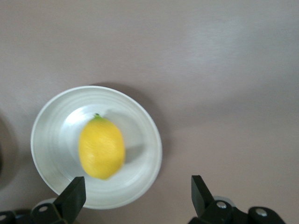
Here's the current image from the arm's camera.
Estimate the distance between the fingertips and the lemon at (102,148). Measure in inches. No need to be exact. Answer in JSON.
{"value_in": 3}

